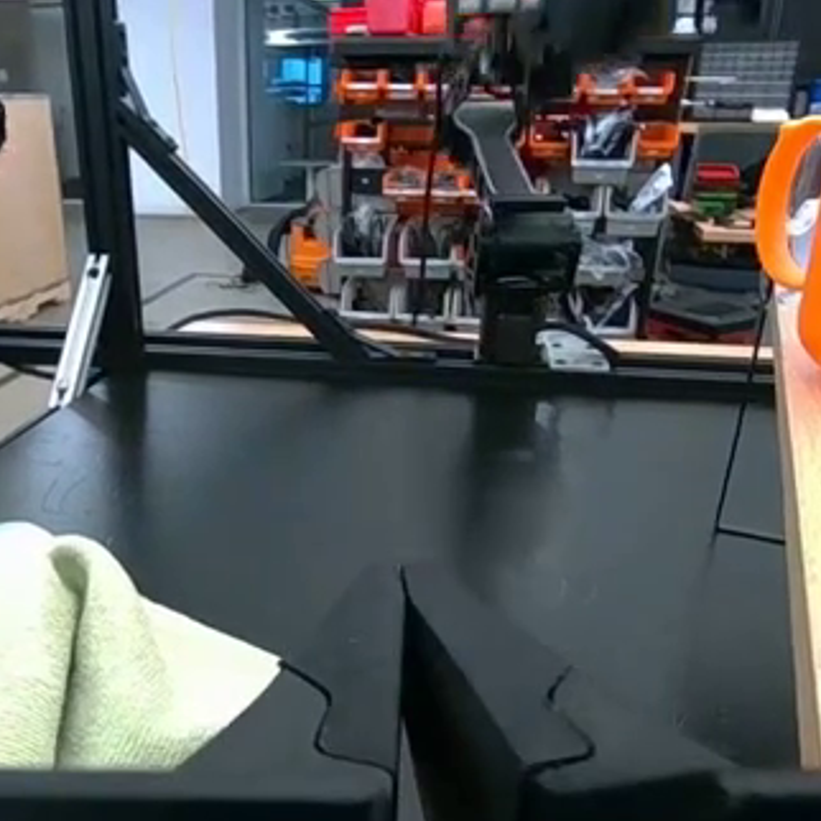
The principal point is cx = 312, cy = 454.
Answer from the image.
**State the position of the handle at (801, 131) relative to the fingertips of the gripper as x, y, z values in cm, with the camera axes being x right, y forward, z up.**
(15.9, 17.5, 13.2)

